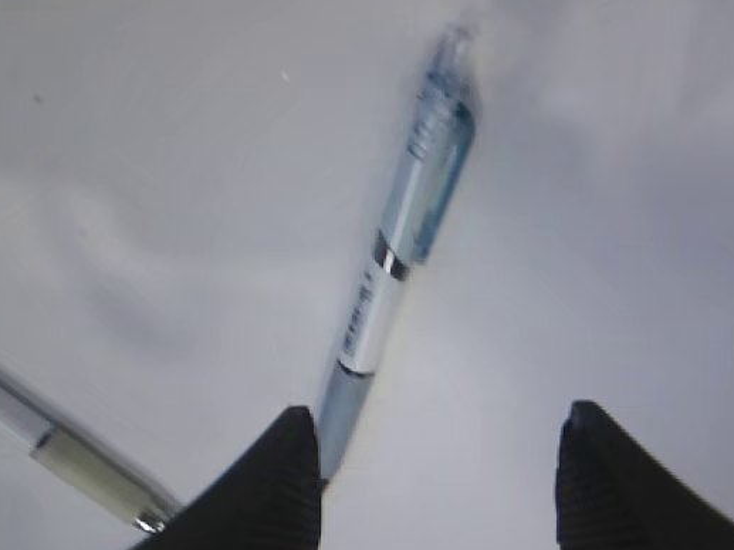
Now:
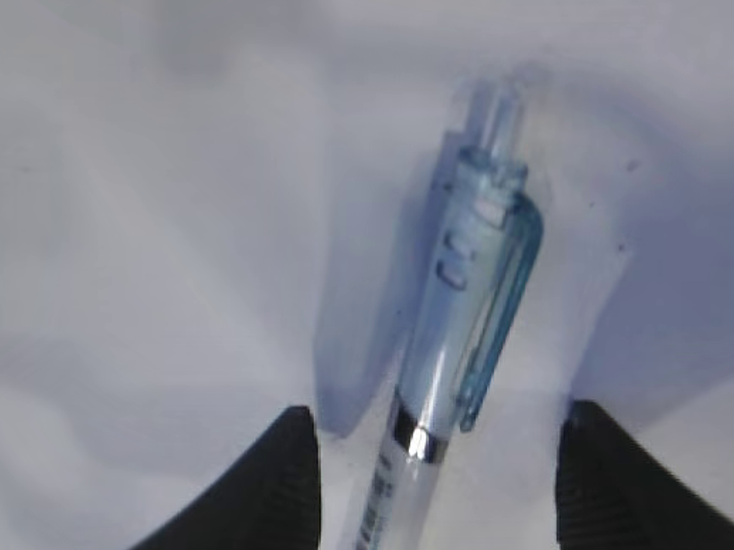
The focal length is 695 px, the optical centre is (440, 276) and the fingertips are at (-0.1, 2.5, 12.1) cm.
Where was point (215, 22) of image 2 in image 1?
out of view
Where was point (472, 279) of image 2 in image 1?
[429, 155]
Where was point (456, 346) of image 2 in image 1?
[417, 199]
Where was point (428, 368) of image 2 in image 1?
[398, 210]
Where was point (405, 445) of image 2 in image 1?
[381, 263]
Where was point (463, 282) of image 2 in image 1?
[424, 156]
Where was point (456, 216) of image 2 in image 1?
[423, 114]
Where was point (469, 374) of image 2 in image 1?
[424, 228]
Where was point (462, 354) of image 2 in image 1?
[420, 209]
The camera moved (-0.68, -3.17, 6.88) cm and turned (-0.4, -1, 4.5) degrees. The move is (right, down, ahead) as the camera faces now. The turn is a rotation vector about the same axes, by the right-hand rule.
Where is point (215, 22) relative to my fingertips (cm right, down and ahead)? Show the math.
Same point in image 1: out of view, so can't triangulate
Estimated depth ≈ 10.3 cm
Right of the camera = (x − centre x) × depth / focal length = (215 − 440) × 10.3 / 695 = -3.3 cm
Down from the camera = (y − centre y) × depth / focal length = (22 − 276) × 10.3 / 695 = -3.8 cm
Offset = (right, down, depth) − fingertips = (-3.3, -3.8, 10.3) − (-0.1, 2.5, 12.1) = (-3.2, -6.3, -1.8) cm
Would closing now pinch that exact spot? no
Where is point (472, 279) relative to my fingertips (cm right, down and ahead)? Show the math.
Same point in image 1: (429, 155)
Lens distortion: small
Without the rotation = (429, 155) rotated by (0.4, 1, -4.5) degrees = (431, 151)
Shift in y = 151 − 279 = -128 px
Pixels from centre = 151 − 276 = -125 px
Depth = (focal length × move down − pixels from centre × move ahead) / shift = (695 × (-3.17) − (-125) × 6.88) / (-128) = (-2203.15 − (-860)) / (-128) = -1343.15 / (-128) = 10.5 cm
Right of the camera = (x − centre x) × depth / focal length = (472 − 440) × 10.5 / 695 = 0.5 cm
Down from the camera = (y − centre y) × depth / focal length = (279 − 276) × 10.5 / 695 = 0.0 cm
Offset = (right, down, depth) − fingertips = (0.5, 0.0, 10.5) − (-0.1, 2.5, 12.1) = (0.6, -2.5, -1.6) cm
Would closing now pinch that exact spot? no
